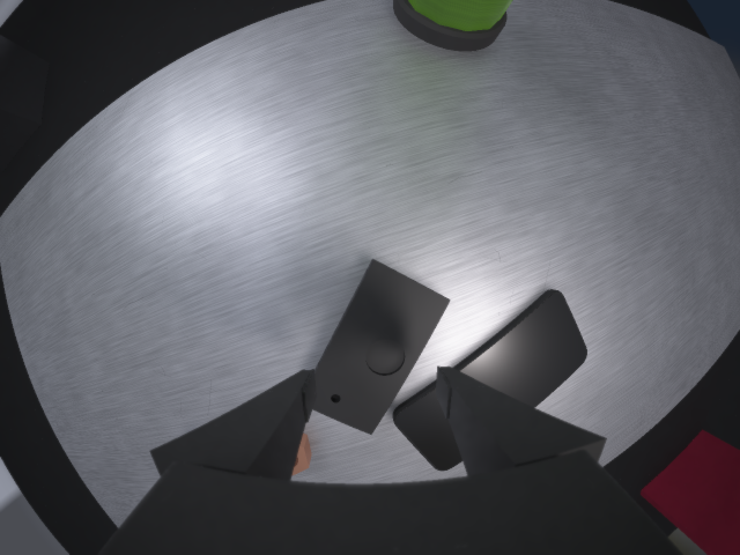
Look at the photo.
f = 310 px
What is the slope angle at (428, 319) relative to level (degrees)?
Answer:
0
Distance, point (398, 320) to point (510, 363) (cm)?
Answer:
9
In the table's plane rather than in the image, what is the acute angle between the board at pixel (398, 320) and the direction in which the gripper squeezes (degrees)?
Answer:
61
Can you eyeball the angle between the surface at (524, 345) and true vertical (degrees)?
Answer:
90
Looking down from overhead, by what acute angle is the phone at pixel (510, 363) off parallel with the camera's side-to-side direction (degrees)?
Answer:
36
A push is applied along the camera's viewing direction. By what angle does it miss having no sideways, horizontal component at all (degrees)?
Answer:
5
